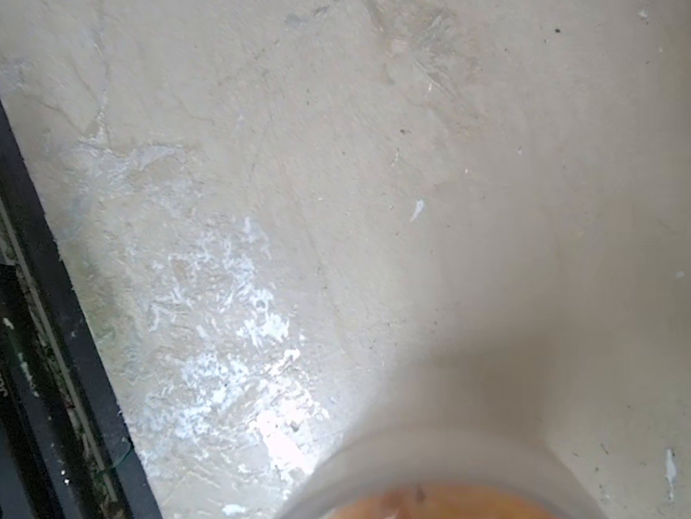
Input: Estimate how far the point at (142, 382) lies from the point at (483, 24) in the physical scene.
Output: approximately 193 mm
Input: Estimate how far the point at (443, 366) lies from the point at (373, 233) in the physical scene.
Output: approximately 57 mm
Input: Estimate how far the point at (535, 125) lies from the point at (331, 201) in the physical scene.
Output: approximately 86 mm
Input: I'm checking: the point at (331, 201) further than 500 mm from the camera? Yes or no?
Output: no
